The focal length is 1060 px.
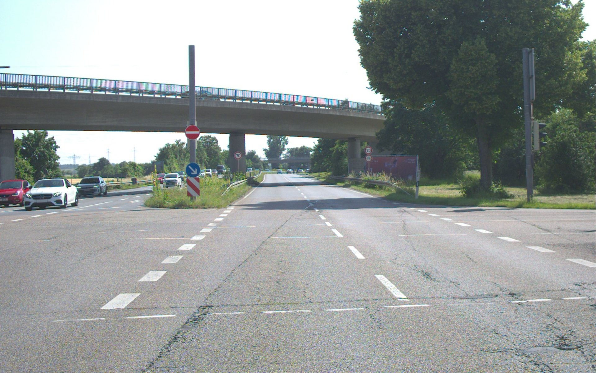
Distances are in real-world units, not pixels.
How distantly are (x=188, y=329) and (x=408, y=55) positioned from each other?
143 feet

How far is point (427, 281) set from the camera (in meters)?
14.5

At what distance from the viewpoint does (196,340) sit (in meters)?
9.47

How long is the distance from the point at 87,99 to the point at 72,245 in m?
52.4

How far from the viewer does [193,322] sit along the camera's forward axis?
34.6ft

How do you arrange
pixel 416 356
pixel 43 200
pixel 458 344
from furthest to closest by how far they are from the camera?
pixel 43 200 → pixel 458 344 → pixel 416 356

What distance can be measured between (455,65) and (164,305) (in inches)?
1630

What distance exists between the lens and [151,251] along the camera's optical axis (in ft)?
65.1

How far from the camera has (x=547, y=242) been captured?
21.8 m

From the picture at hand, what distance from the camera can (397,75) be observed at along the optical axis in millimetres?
52080

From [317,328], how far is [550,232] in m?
15.9

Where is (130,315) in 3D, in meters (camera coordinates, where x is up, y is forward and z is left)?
(-1.38, 11.13, 1.73)

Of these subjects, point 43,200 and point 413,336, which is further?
point 43,200

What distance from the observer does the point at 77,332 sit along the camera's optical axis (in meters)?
9.96

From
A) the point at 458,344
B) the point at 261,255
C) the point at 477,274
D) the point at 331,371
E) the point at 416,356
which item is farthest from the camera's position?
the point at 261,255

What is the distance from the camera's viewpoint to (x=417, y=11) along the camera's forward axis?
2041 inches

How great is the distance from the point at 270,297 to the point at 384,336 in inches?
119

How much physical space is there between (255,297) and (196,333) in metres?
2.80

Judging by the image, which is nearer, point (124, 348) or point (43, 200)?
point (124, 348)

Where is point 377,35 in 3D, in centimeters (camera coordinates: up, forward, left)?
(735, 5363, -408)

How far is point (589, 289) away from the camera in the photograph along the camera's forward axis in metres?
13.7

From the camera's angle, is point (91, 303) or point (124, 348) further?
point (91, 303)

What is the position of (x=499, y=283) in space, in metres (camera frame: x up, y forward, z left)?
(-1.34, 14.31, -2.74)
